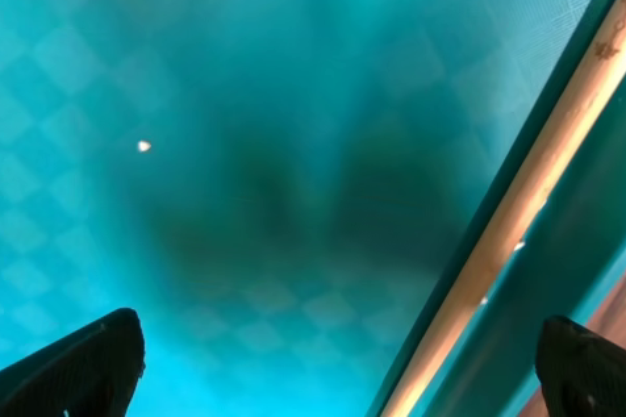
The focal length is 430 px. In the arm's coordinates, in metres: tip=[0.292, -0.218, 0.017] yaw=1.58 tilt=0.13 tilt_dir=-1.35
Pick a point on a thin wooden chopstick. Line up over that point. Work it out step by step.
Thin wooden chopstick: at (551, 169)
Where the gripper would land: (348, 271)
Gap right in the picture: about 0.043 m
Gap up in the picture: about 0.035 m
Picture right, in the arm's axes = (cos(yaw), sin(yaw)) = (cos(1.58), sin(1.58)) = (-0.009, 1.000)
Picture up, in the arm's axes = (-sin(yaw), cos(yaw)) = (-1.000, -0.009)
Move = gap right * picture right + gap up * picture up = 0.043 * (-0.009, 1.000) + 0.035 * (-1.000, -0.009) = (-0.035, 0.043) m
Goal = tip + move = (0.292, -0.218) + (-0.035, 0.043) = (0.257, -0.175) m
Length of the move = sqrt((-0.035)^2 + 0.043^2) = 0.055 m
Lined up to begin with (within 0.02 m)? 0.055 >= 0.02, so no
